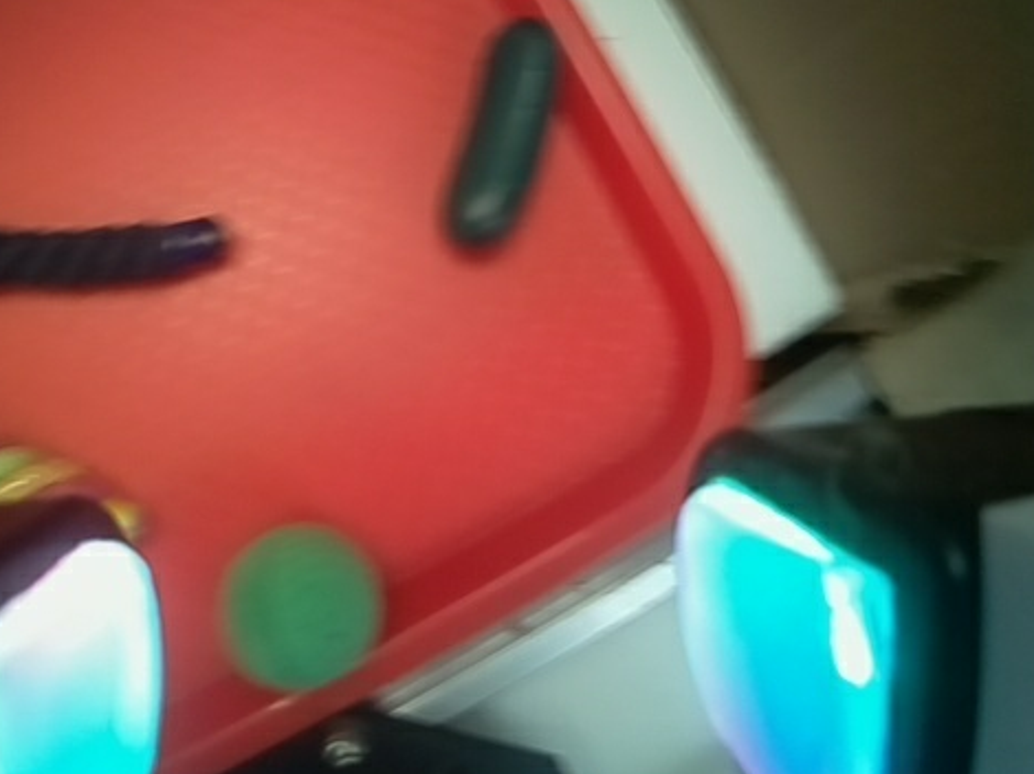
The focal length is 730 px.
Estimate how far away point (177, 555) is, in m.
0.20
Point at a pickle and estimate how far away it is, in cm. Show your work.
Location: (504, 130)
Endpoints: (471, 250), (541, 23)
Span in pixels = √((541 - 471)² + (250 - 23)²) = 238 px
Physical span ≈ 6.9 cm
Distance from the camera = focal length · physical span / span in pixels = 730 · 6.9 / 238 = 21.2 cm
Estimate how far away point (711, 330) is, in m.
0.21
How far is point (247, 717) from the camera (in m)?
0.18
